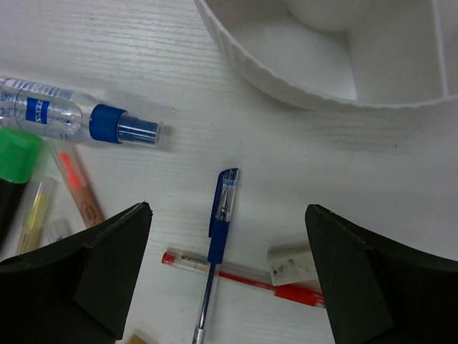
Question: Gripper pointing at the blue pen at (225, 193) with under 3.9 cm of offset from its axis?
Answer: Yep

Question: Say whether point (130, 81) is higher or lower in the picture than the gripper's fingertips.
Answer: Higher

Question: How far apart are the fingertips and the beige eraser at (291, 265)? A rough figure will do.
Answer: About 8 cm

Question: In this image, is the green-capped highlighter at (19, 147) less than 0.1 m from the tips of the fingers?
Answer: Nope

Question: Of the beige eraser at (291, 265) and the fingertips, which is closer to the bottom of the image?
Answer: The beige eraser at (291, 265)

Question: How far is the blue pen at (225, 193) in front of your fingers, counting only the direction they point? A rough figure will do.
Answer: About 3 cm

